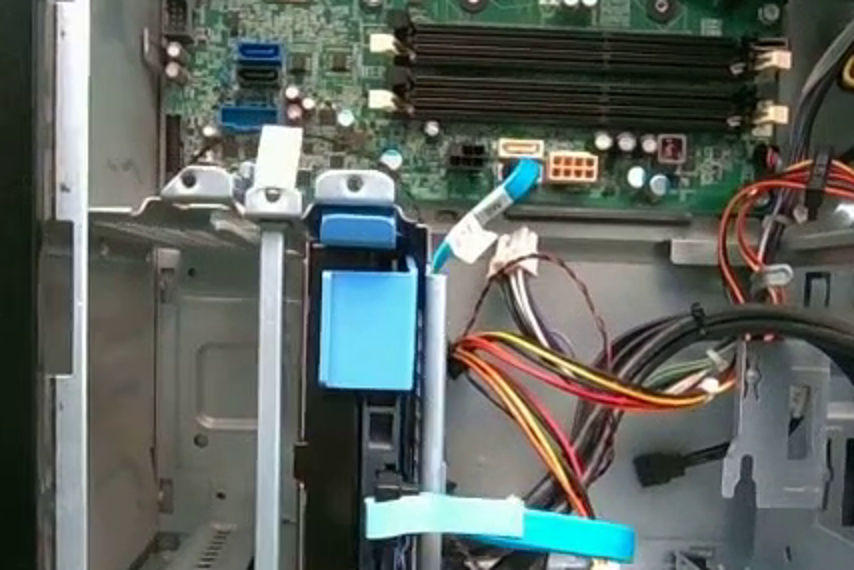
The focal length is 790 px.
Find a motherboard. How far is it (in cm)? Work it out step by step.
Position in the image: (455, 13)
Edges: (165, 33), (783, 33)
Size in the image = 783 - 165 = 618 px
Actual size: about 24.1 cm
Distance from the camera = focal length * actual size / size in the image = 790 * 24.1 / 618 = 30.8 cm
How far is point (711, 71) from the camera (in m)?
0.305
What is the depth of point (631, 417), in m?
0.335
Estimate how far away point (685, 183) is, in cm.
31.5
